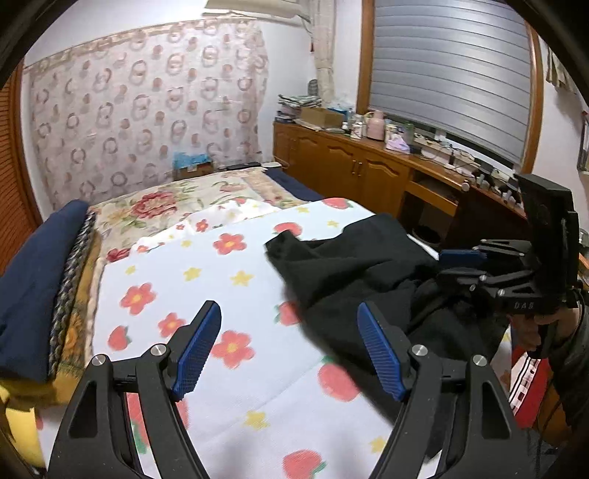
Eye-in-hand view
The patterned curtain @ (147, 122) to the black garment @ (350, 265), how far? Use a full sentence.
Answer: distance from the patterned curtain @ (147, 122) to the black garment @ (350, 265) is roughly 1939mm
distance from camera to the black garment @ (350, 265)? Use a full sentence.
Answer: The distance from the camera to the black garment @ (350, 265) is 253mm.
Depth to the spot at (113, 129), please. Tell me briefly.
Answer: The camera depth at the spot at (113, 129) is 1203mm.
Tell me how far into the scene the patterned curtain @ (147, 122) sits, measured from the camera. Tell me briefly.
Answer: The camera depth at the patterned curtain @ (147, 122) is 1360mm.
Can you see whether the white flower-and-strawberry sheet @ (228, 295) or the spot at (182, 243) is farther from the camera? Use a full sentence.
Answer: Of the white flower-and-strawberry sheet @ (228, 295) and the spot at (182, 243), the more remote from the camera is the spot at (182, 243).
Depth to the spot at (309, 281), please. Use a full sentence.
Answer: The distance between the lens and the spot at (309, 281) is 247mm.
